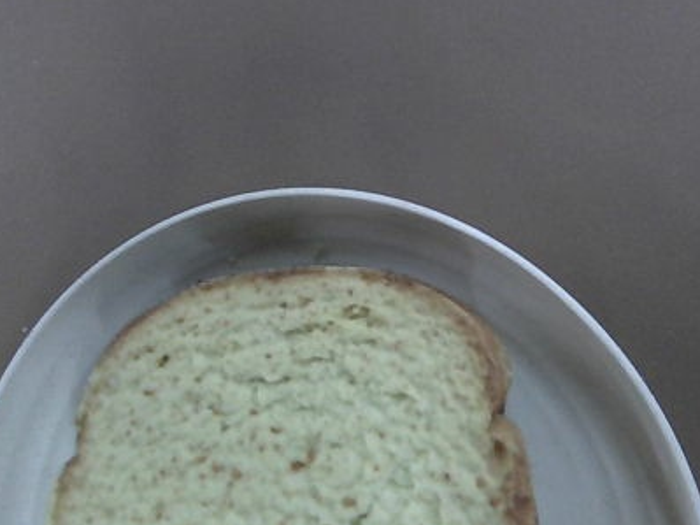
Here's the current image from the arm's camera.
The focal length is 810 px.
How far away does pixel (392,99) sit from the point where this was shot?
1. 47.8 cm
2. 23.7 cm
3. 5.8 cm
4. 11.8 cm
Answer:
2. 23.7 cm
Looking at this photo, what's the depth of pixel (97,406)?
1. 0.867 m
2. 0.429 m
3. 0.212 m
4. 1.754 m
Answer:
3. 0.212 m
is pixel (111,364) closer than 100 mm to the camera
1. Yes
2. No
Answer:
2. No
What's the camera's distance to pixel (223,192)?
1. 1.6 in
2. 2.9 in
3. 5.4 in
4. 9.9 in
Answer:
4. 9.9 in
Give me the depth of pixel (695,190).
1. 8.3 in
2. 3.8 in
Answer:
1. 8.3 in
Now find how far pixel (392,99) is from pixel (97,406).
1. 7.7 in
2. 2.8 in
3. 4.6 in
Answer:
3. 4.6 in
